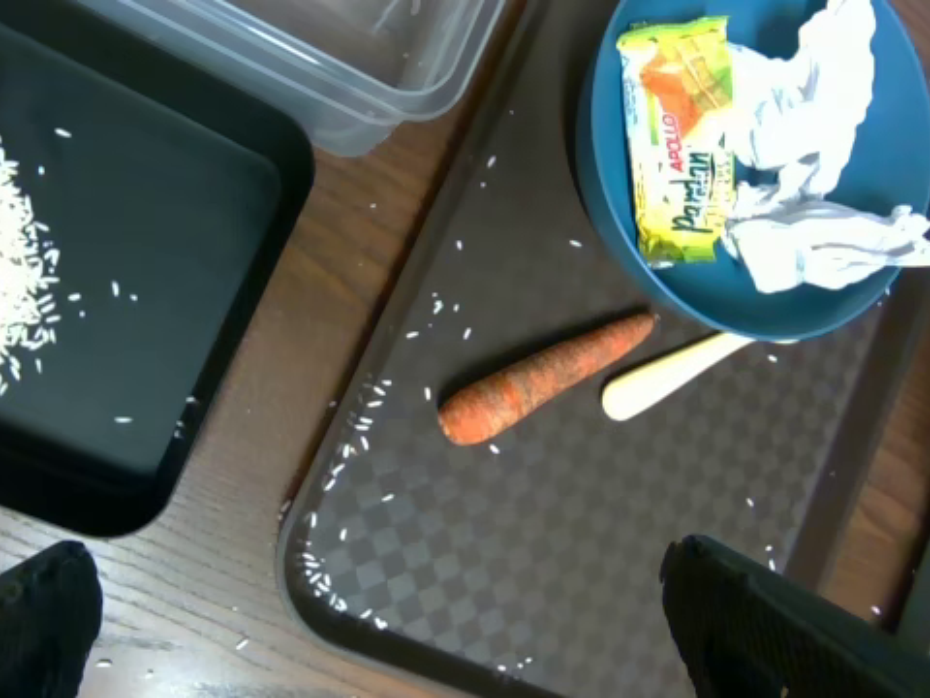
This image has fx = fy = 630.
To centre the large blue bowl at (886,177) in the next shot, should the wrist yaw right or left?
right
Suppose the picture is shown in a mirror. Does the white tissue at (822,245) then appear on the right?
no
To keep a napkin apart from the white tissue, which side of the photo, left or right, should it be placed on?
left
